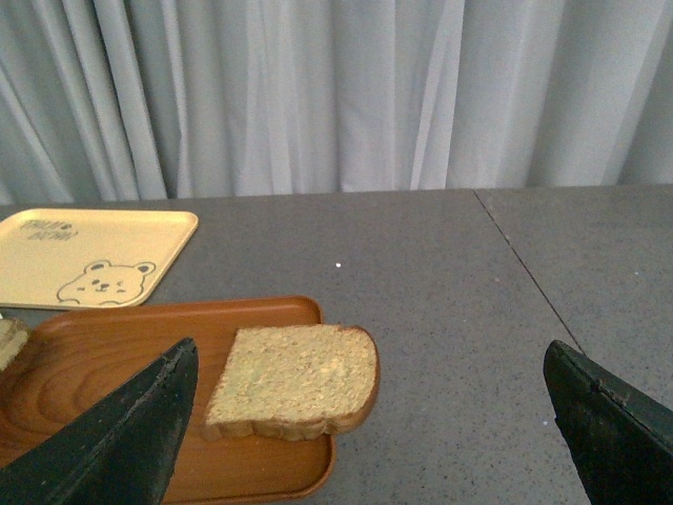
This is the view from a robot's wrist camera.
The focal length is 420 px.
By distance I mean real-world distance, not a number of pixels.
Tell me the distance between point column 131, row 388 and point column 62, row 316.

About 0.457 m.

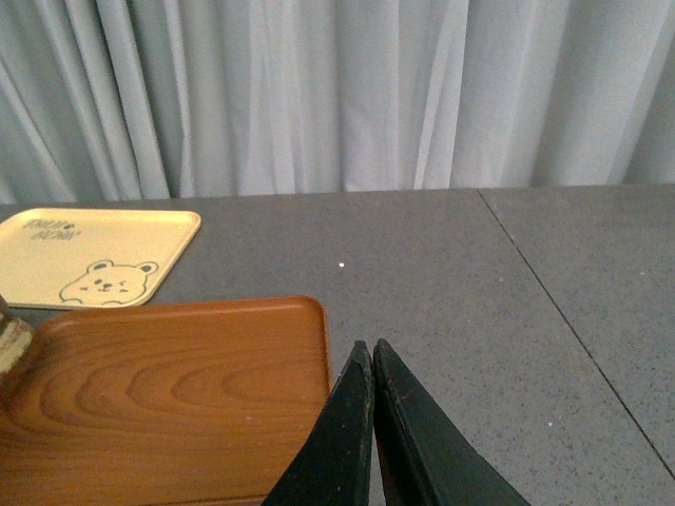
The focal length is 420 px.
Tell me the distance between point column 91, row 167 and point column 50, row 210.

About 0.094 m.

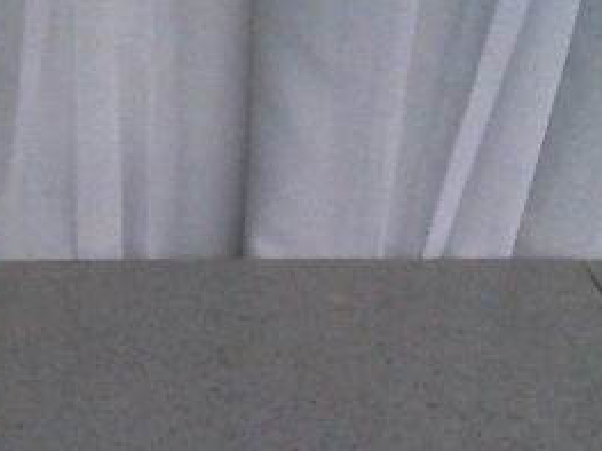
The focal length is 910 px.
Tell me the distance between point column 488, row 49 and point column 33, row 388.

About 0.320 m.

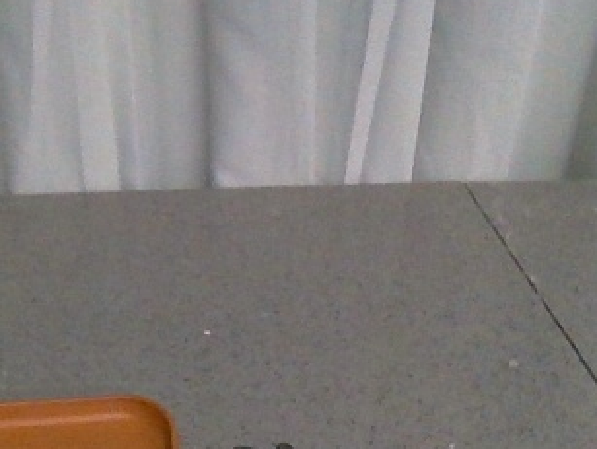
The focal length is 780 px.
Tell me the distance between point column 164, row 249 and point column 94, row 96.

About 0.144 m.

